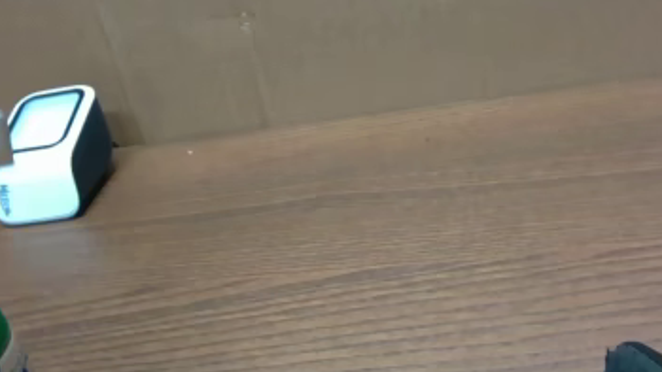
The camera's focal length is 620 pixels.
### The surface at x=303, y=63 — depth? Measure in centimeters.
61.8 centimeters

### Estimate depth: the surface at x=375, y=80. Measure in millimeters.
617 millimeters

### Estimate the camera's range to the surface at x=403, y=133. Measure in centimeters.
58.3 centimeters

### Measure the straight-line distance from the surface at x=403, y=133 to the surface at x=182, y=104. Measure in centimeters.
24.4 centimeters

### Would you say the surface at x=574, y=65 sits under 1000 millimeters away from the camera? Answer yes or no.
Yes

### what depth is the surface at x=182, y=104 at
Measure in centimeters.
65.6 centimeters

